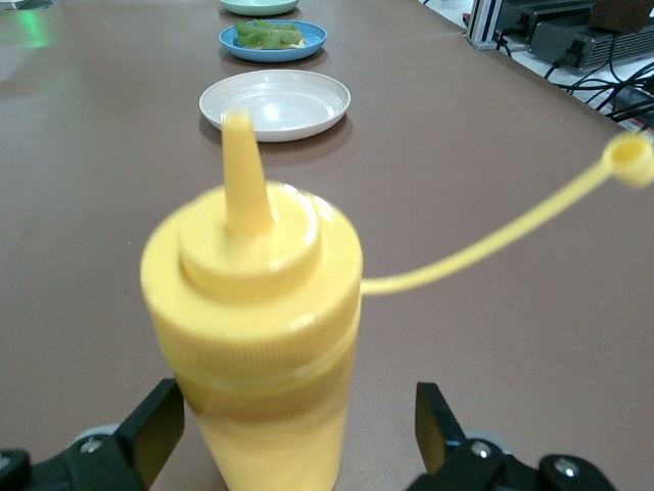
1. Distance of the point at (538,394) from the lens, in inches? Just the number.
9.8
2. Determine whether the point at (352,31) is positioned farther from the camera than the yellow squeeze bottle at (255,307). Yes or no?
Yes.
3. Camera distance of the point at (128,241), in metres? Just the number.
0.352
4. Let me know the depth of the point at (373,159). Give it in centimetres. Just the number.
45.5
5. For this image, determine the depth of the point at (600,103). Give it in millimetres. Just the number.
587
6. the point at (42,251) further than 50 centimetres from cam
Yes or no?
No.
